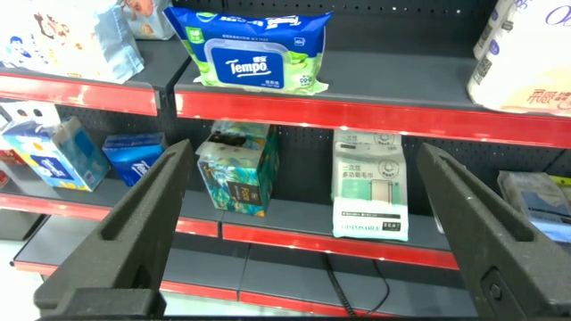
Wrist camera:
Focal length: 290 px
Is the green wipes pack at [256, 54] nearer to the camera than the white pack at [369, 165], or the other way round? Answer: Closer: the green wipes pack
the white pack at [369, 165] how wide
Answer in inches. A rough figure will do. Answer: My estimate is 6 inches.
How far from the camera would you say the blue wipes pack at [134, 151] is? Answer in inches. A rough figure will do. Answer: Somewhere near 27 inches.
